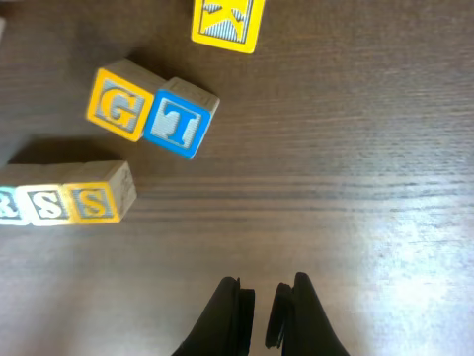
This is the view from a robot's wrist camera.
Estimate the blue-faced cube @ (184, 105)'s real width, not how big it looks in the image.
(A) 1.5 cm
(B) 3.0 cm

B

